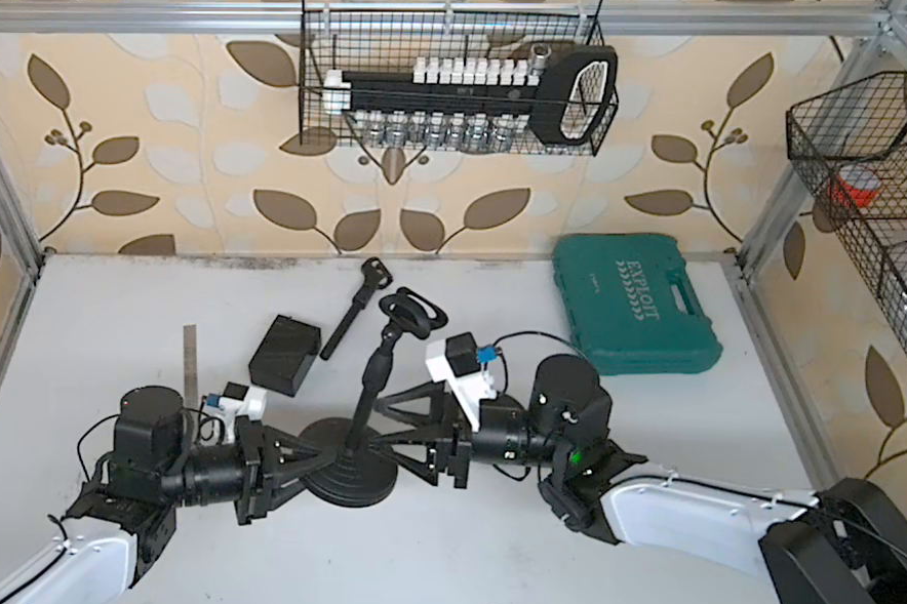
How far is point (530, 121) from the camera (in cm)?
88.0
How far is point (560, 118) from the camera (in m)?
0.880
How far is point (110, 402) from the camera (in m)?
0.680
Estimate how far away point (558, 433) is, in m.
0.699
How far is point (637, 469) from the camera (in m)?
0.670
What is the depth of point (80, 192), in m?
1.172
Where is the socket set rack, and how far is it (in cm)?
(566, 95), 85.1 cm
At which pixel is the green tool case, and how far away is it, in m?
(632, 296), 1.107 m
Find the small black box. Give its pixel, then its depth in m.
(281, 364), 1.048 m
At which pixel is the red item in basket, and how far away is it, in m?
(854, 184), 0.890 m
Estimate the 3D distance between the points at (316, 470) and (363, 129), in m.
0.399
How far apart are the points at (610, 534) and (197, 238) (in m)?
0.818
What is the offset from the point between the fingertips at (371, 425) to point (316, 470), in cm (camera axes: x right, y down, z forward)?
-5.6, 4.4, -1.5
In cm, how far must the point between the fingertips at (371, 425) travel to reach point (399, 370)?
9.0
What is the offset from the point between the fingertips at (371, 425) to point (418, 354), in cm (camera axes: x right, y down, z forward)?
4.1, -7.5, -6.5
